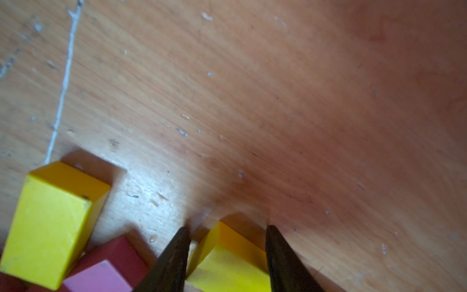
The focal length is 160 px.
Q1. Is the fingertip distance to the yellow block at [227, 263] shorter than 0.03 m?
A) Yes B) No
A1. A

